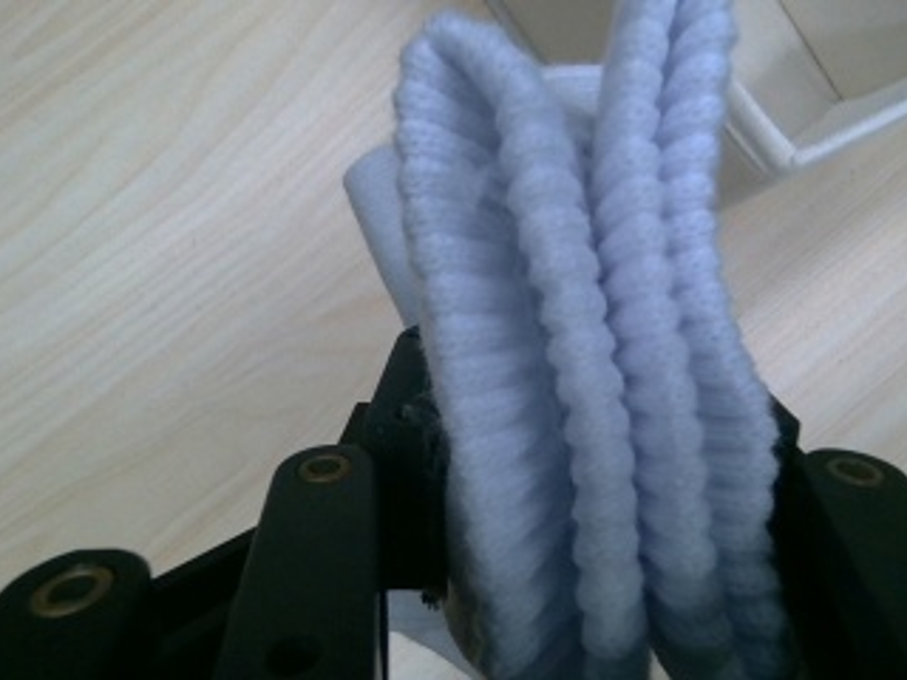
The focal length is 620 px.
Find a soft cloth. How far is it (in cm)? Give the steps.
Position in the image: (602, 395)
Endpoints: (429, 364), (739, 332)
Apparent span = √((739 - 429)² + (364 - 332)²) = 312 px
Actual span ≈ 3.7 cm
Depth = focal length × actual span / apparent span = 620 × 3.7 / 312 = 7.4 cm
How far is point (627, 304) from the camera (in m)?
0.072
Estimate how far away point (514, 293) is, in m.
0.077
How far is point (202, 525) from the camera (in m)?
0.258
